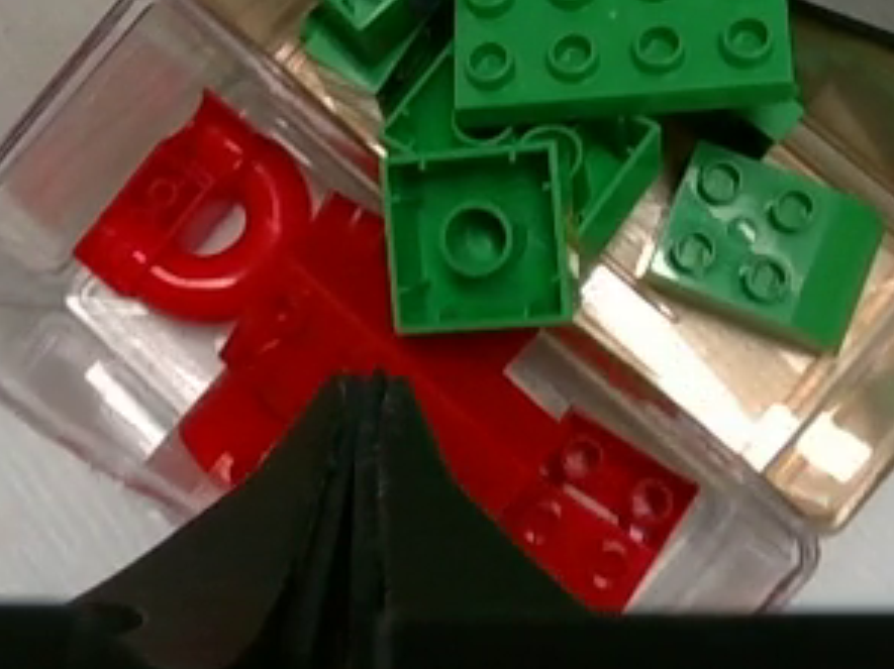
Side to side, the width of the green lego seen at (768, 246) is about 4.4 centimeters.
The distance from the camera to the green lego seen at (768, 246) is 25.1 centimeters.
